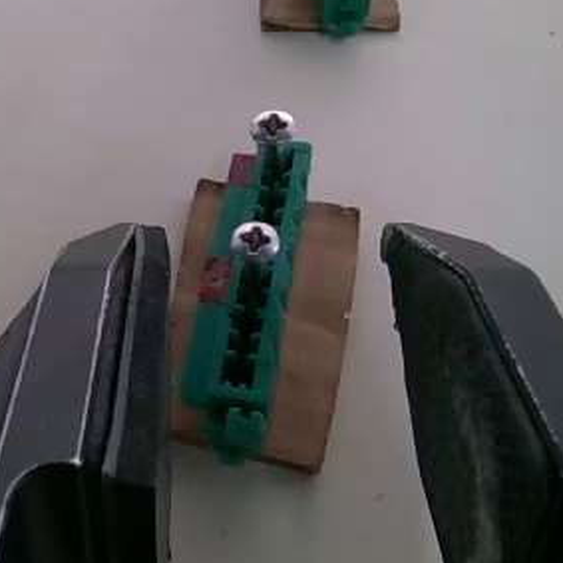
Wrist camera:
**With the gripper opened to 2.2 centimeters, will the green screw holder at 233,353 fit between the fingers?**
yes

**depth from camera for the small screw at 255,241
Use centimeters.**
10.7 centimeters

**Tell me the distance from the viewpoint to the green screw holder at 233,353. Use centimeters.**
10.2 centimeters

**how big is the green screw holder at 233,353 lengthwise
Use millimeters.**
44 millimeters

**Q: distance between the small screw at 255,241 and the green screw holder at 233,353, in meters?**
0.016 meters

